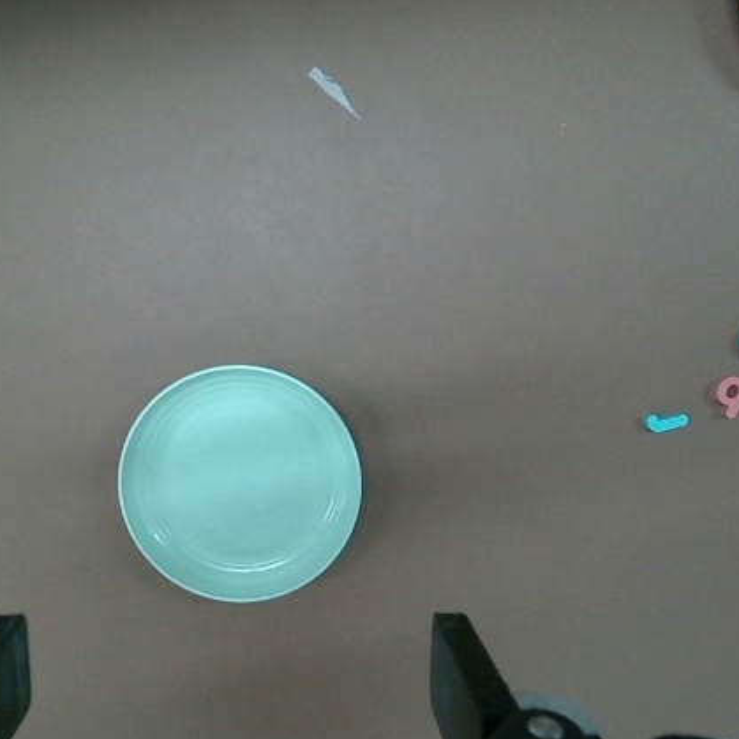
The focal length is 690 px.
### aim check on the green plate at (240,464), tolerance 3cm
No.

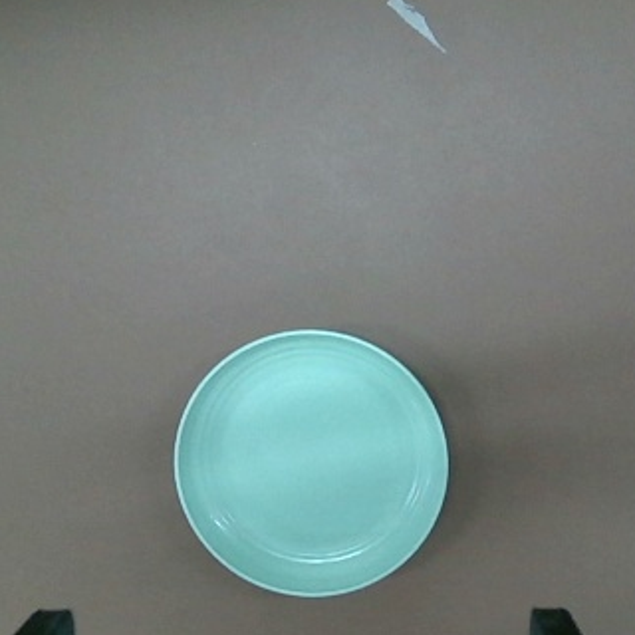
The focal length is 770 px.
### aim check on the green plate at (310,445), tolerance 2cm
No.

